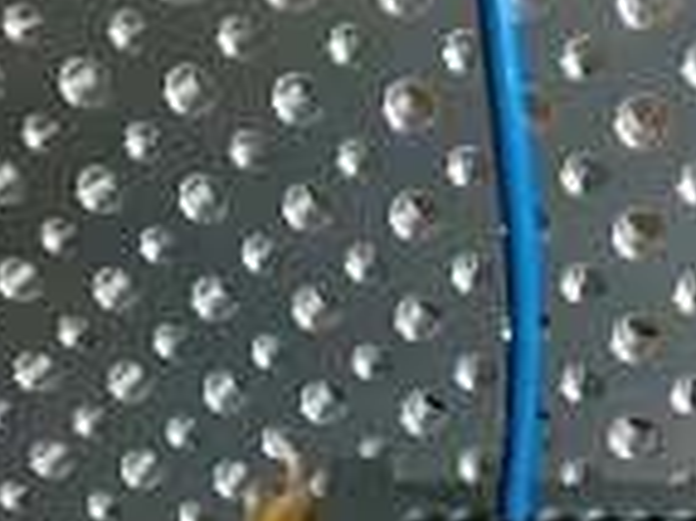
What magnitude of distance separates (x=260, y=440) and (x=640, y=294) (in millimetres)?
84

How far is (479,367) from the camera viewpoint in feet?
0.89

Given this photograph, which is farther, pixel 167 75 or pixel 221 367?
pixel 221 367

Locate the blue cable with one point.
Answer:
[508, 158]

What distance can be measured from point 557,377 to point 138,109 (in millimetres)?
89

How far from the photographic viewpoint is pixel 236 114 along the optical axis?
0.26 meters

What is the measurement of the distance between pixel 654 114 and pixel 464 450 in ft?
0.25

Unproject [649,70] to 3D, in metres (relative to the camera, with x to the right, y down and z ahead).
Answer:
(0.049, -0.031, 0.235)

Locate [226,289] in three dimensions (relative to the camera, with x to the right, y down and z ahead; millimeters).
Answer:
(-23, 6, 282)

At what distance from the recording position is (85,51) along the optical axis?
268 millimetres

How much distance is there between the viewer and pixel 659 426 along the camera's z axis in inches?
10.24

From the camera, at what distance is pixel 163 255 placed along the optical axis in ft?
0.93

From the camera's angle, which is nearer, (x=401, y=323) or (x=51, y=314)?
(x=401, y=323)

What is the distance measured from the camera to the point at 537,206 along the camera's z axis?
0.823ft

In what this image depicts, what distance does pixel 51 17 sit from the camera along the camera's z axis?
10.53 inches

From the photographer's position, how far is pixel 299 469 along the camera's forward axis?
29.1cm

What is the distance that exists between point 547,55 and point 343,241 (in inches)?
2.06

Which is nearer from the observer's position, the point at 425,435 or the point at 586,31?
the point at 586,31
